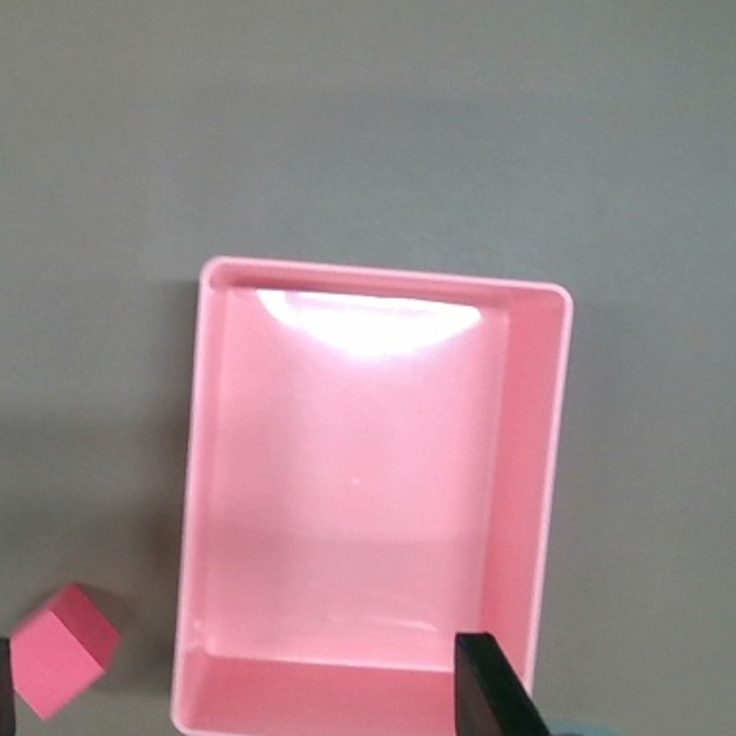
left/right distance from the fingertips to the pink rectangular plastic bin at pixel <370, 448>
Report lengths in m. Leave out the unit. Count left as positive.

-0.083

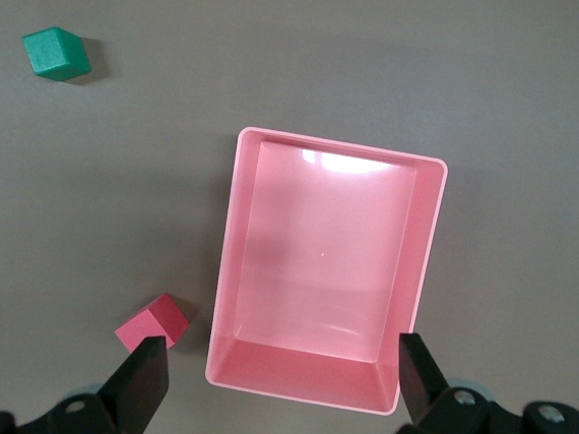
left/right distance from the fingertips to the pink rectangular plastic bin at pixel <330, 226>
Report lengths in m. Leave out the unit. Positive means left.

-0.045

